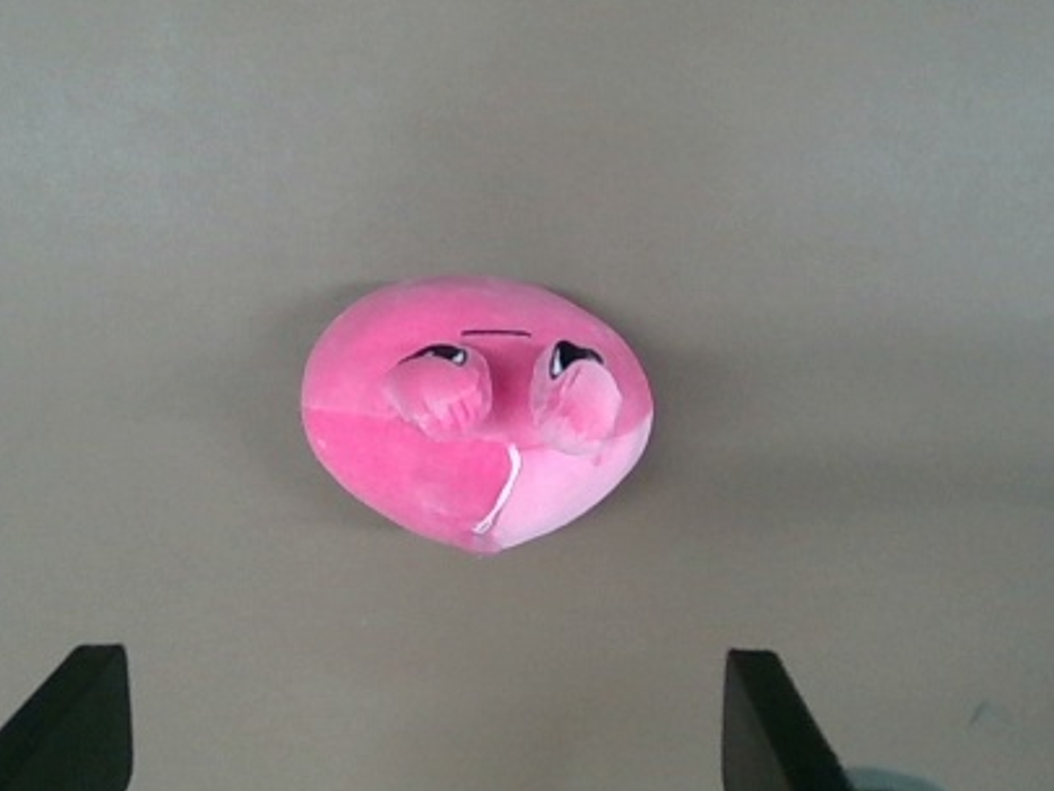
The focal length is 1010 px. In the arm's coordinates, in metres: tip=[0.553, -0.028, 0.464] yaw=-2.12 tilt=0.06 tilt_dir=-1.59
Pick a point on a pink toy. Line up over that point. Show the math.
Pink toy: at (477, 417)
Going straight down, the gripper lands at: (437, 423)
Error right in the picture ~ 0.019 m
Error up in the picture ~ 0.001 m
Picture right, in the arm's axes = (cos(yaw), sin(yaw)) = (cos(-2.12), sin(-2.12)) = (-0.522, -0.853)
Picture up, in the arm's axes = (-sin(yaw), cos(yaw)) = (0.853, -0.522)
Move = error right * picture right + error up * picture up = 0.019 * (-0.522, -0.853) + 0.001 * (0.853, -0.522) = (-0.009, -0.017) m
New position = tip + move = (0.553, -0.028) + (-0.009, -0.017) = (0.544, -0.045) m
Length of the move = sqrt((-0.009)**2 + (-0.017)**2) = 0.019 m
Lined up before moving (within 0.02 m)? 0.019 < 0.02, so yes
